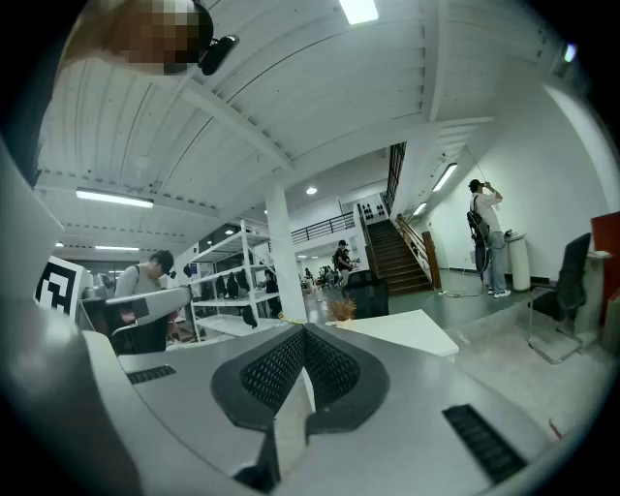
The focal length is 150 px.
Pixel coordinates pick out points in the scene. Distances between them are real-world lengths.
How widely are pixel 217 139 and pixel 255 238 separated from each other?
1.325 metres

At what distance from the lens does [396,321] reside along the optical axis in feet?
2.940

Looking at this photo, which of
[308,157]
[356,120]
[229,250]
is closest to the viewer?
[356,120]

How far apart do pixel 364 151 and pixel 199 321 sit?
382.6 cm

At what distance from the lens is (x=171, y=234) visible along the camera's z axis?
3.050m

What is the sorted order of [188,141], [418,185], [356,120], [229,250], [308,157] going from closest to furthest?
[188,141]
[356,120]
[308,157]
[229,250]
[418,185]

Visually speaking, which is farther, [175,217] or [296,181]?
[175,217]

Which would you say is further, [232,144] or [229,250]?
[229,250]

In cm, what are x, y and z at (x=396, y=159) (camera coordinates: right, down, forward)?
(227.2, -233.8, 306.4)

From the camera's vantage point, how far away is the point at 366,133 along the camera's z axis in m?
1.481

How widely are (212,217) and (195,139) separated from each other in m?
1.658

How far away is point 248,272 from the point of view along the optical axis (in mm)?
1540

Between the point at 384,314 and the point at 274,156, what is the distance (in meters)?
2.155

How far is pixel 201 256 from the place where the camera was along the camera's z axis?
2.104 metres

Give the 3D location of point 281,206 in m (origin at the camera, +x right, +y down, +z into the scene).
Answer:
(-0.387, -0.634, 2.059)

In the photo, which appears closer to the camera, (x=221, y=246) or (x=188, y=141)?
(x=188, y=141)

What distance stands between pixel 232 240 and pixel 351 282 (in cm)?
151.5

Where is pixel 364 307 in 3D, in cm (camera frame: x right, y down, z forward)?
(60.0, 60.6, 143.8)

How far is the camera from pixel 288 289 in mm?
1827

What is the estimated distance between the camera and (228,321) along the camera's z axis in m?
2.105

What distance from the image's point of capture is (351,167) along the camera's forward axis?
585.1 cm

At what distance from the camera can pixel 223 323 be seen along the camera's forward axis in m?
2.037

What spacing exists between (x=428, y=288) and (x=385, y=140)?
291.5 cm
